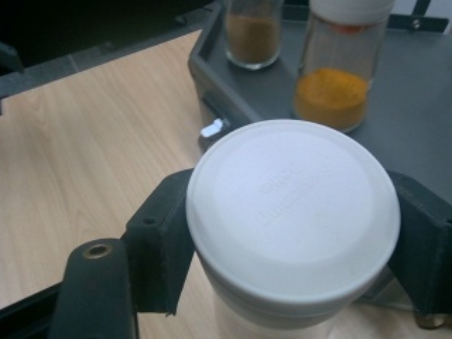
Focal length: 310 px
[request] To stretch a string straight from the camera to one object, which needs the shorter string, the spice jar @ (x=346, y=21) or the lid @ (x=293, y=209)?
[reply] the lid
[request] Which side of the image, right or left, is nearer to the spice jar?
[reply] right
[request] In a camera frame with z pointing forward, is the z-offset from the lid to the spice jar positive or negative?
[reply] positive
